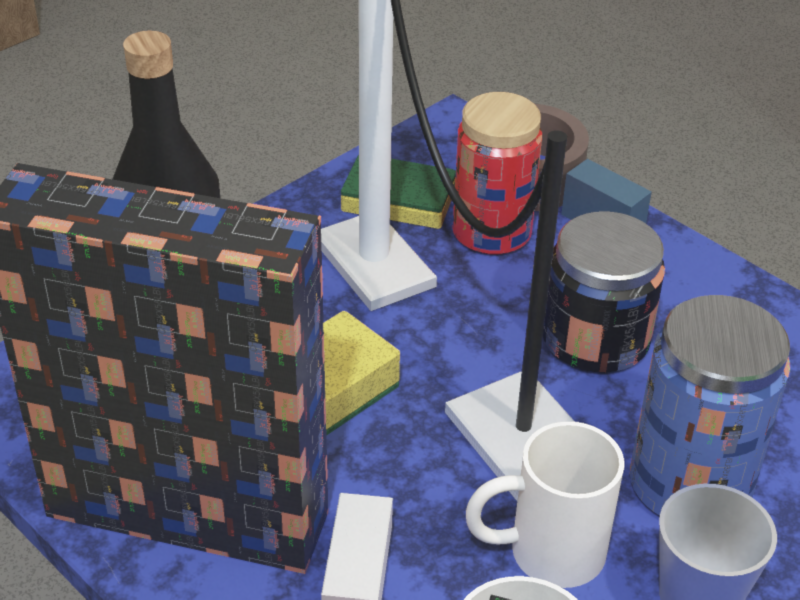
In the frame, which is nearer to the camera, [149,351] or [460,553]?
[149,351]

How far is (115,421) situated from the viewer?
2.886 ft

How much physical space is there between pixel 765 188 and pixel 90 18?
133.1cm

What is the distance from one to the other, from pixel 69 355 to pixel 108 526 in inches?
6.56

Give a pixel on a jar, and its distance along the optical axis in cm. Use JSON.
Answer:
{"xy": [603, 291], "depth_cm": 103.1}

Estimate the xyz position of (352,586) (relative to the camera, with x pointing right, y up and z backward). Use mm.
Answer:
(-31, -187, -892)

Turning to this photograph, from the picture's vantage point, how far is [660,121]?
96.86 inches

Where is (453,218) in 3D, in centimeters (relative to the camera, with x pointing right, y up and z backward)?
(4.7, 7.2, -120.2)

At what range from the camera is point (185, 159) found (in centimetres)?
92.2

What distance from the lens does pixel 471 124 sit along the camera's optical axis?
1.118 metres

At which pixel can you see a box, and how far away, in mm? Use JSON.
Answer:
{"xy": [168, 362], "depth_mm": 829}

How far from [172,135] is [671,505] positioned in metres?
0.410

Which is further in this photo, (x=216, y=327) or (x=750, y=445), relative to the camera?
(x=750, y=445)

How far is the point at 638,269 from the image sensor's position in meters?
1.027

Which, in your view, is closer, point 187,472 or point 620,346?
point 187,472

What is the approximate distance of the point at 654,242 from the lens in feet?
3.448

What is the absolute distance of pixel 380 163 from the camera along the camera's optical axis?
1093mm

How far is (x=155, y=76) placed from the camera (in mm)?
878

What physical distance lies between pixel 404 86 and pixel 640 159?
46.3cm
